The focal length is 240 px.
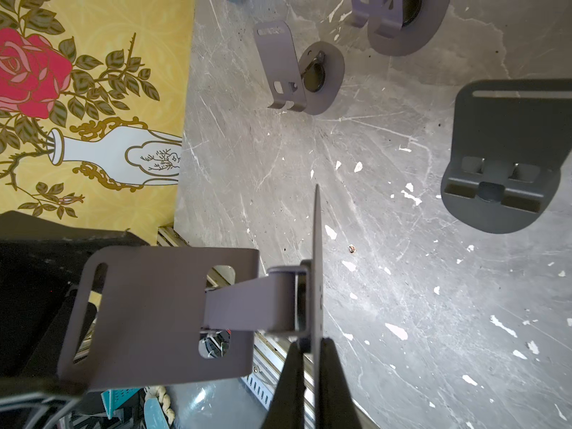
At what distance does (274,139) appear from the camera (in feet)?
1.257

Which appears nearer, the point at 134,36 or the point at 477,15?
the point at 477,15

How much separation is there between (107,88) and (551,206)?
2.379 feet

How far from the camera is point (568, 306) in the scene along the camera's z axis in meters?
0.175

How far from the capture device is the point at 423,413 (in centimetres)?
25.7

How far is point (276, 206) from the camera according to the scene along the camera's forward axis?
389 millimetres

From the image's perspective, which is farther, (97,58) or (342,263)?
(97,58)

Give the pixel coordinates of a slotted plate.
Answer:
(154, 315)

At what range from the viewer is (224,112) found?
1.518 ft

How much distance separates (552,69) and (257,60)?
36.1cm

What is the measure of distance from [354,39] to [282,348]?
0.428 metres

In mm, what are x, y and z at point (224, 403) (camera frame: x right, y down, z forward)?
(-129, 382, 534)

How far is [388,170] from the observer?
0.873 feet

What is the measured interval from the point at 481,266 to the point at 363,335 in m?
0.157

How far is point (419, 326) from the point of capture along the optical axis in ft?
0.833

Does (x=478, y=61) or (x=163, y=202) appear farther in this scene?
(x=163, y=202)

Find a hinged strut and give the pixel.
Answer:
(243,305)

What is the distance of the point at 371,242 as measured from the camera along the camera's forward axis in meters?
0.285

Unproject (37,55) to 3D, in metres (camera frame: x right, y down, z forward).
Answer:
(-0.432, -0.259, 0.468)
